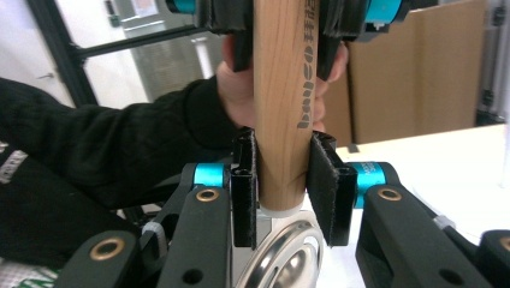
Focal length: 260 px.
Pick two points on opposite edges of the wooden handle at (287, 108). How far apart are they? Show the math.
Real size ≈ 2.0 cm
Edges: (255, 108), (313, 108)
Size in the image = 313 - 255 = 58 px
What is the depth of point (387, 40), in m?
1.579
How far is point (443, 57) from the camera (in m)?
1.633
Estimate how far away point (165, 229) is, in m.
0.071
